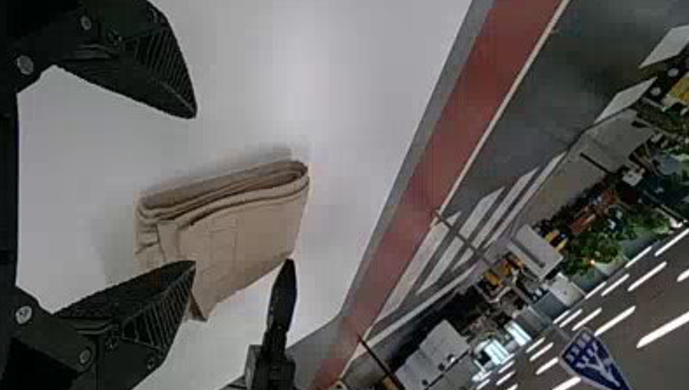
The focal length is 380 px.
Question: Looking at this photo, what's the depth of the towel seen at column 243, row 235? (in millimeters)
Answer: Close to 475 mm.

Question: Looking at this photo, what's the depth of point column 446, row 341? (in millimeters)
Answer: Close to 7201 mm.

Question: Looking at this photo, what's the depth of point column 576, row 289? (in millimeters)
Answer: Close to 8726 mm.

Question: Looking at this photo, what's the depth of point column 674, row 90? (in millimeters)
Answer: Close to 6566 mm.

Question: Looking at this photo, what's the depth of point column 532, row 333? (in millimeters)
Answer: Close to 7674 mm.

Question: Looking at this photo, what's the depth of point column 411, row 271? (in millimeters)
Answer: Close to 4637 mm.

